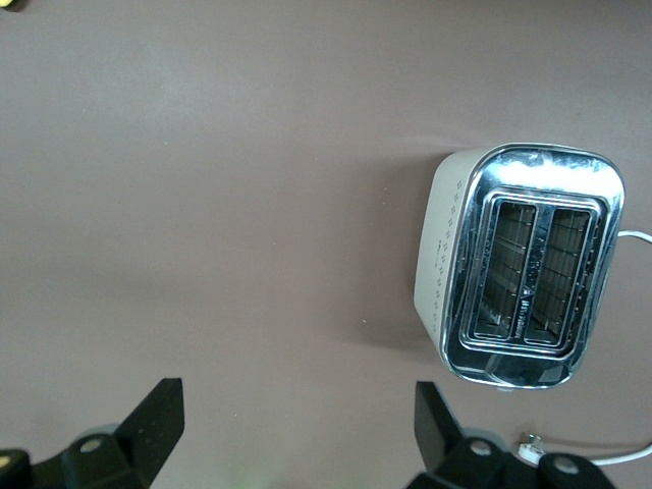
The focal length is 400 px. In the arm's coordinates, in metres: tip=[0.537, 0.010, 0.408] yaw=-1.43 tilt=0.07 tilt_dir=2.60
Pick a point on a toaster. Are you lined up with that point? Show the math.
Toaster: pixel (522, 223)
Where the gripper would land: (330, 239)
Offset right in the picture: about 0.200 m
Offset up in the picture: about 0.038 m
Picture right, in the arm's axes = (cos(yaw), sin(yaw)) = (cos(-1.43), sin(-1.43)) = (0.140, -0.990)
Picture up, in the arm's axes = (-sin(yaw), cos(yaw)) = (0.990, 0.140)
Move = offset right * picture right + offset up * picture up = 0.200 * (0.140, -0.990) + 0.038 * (0.990, 0.140) = (0.066, -0.193) m
New position = tip + move = (0.537, 0.010) + (0.066, -0.193) = (0.603, -0.183) m
Distance to move = sqrt(0.066^2 + (-0.193)^2) = 0.204 m
Lined up (within 0.02 m)? 0.204 >= 0.02, so no
